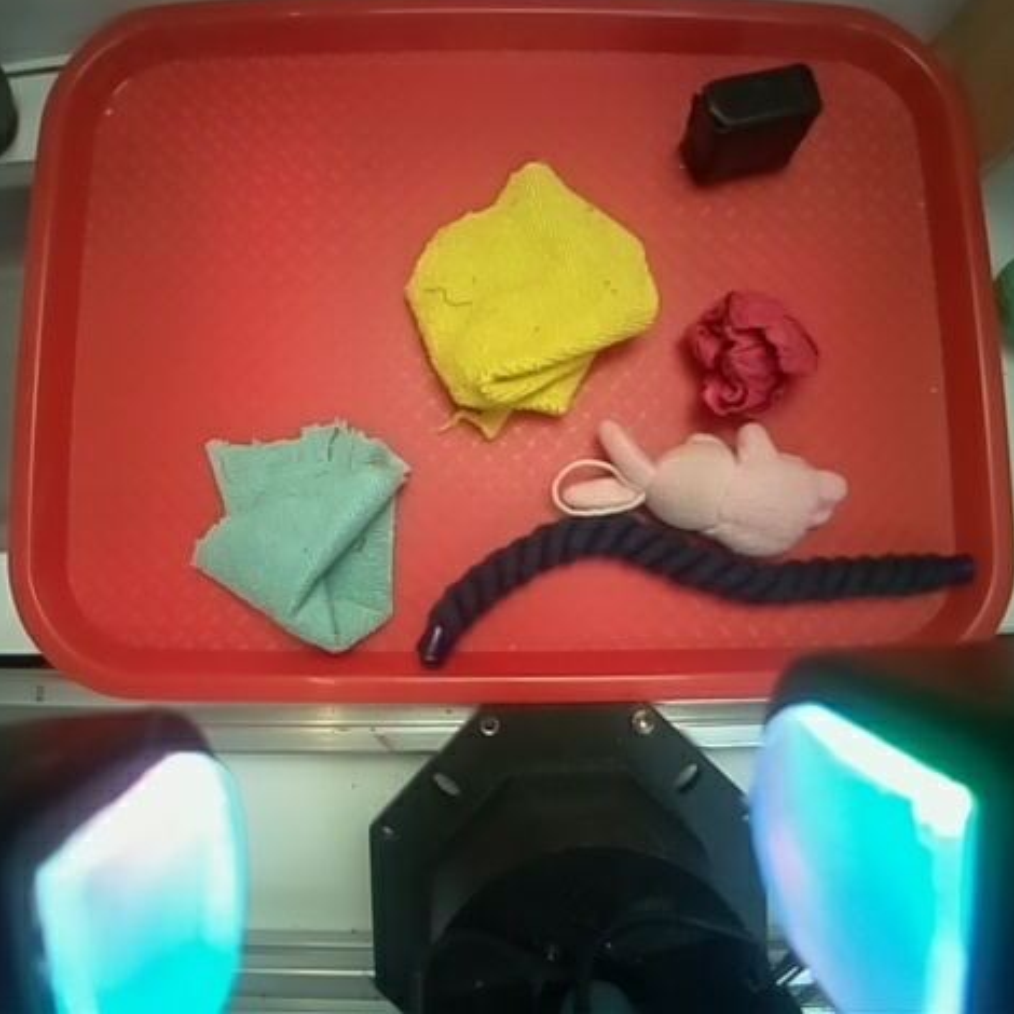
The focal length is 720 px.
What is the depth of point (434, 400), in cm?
30.3
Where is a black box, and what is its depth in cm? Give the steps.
Location: (751, 124)
Edges: (682, 141), (820, 107)
Span in the image = sqrt((820 - 682)^2 + (141 - 107)^2) = 142 px
Physical span: about 5.6 cm
Depth = focal length * physical span / span in the image = 720 * 5.6 / 142 = 28.4 cm
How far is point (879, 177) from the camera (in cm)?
31.4
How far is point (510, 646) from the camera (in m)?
0.295
